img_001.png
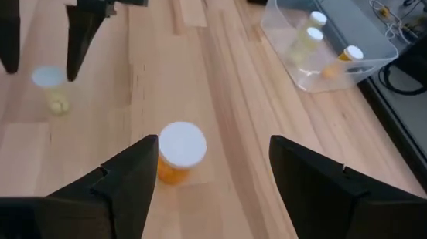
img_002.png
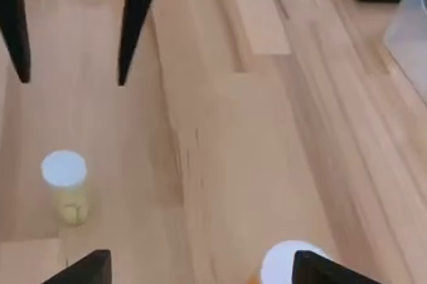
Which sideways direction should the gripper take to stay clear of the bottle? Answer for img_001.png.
left
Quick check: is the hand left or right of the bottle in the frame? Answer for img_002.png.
right
